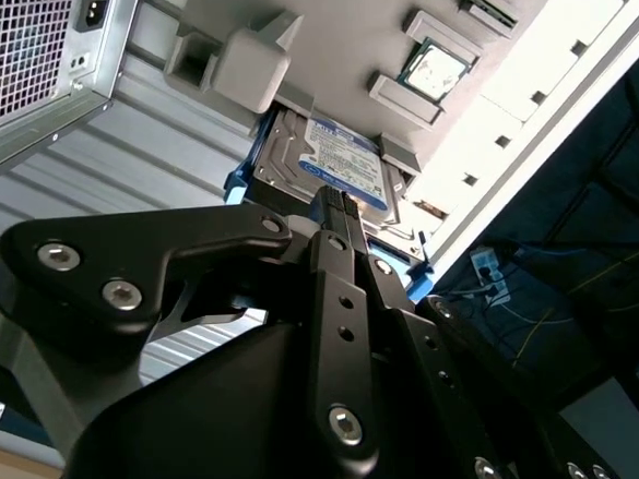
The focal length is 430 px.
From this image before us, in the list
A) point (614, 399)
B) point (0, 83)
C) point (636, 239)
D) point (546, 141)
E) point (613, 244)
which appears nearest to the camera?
point (0, 83)

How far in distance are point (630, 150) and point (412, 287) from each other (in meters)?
1.226

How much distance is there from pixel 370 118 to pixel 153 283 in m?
0.290

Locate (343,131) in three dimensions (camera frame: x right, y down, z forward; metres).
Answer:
(0.018, -0.081, 0.326)

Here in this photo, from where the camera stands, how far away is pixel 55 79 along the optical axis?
27.1 cm

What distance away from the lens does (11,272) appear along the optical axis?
6.4 centimetres

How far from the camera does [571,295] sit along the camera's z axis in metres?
1.409

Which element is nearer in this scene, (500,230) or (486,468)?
(486,468)

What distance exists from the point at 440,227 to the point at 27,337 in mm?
367

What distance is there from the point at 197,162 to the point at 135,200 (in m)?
0.074

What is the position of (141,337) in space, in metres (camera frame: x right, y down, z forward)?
(-0.029, 0.016, 0.068)

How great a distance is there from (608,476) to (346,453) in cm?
5.9

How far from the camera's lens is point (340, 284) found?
103 millimetres

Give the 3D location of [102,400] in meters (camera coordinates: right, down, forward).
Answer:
(-0.033, 0.025, 0.064)

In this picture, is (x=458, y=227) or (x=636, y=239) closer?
(x=458, y=227)

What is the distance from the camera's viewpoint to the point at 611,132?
1128mm

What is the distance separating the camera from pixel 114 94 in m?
0.342

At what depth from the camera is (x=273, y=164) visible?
225 millimetres

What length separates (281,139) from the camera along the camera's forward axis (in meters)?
0.255

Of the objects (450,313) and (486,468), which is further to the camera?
(450,313)

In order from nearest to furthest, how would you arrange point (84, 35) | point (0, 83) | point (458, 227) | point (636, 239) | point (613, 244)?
point (0, 83) → point (84, 35) → point (458, 227) → point (613, 244) → point (636, 239)

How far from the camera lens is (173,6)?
308 mm

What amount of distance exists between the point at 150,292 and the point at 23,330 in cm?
2.0
